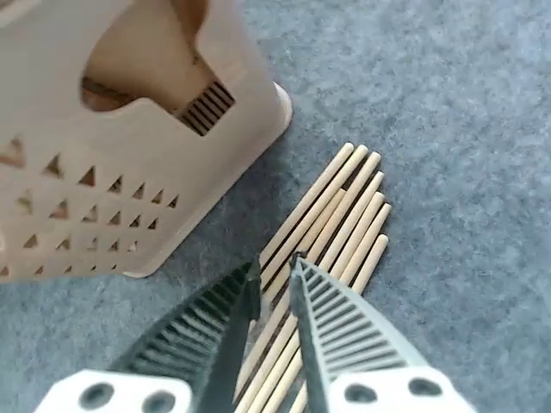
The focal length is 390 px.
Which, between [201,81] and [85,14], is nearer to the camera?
[85,14]

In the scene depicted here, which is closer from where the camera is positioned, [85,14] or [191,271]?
[85,14]

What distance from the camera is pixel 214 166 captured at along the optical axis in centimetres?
20.4

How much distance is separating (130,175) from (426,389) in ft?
0.420

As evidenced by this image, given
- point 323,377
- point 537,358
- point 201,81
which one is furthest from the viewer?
point 537,358

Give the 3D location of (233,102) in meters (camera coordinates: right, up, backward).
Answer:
(-0.019, 0.046, -0.175)

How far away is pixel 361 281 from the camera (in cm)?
19.9

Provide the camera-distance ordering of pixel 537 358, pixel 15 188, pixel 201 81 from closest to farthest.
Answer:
pixel 15 188
pixel 201 81
pixel 537 358

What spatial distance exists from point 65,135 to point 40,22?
0.123 ft

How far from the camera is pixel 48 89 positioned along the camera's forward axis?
0.336 ft

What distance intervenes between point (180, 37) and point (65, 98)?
4.3 centimetres

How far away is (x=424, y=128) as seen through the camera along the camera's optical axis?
208 mm

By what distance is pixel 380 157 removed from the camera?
211 mm

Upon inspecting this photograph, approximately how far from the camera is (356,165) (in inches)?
8.36

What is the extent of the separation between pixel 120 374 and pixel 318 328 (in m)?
0.046

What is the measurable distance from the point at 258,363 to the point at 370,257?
0.270ft

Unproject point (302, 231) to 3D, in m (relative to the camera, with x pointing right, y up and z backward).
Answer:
(0.014, -0.015, -0.211)

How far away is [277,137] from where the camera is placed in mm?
227

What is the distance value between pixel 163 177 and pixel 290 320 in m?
0.099

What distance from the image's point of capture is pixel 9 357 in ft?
0.830

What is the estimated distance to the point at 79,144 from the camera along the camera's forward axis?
125mm

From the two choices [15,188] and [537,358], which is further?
[537,358]

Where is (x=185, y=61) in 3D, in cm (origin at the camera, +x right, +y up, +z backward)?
(-3.3, 5.2, -14.0)
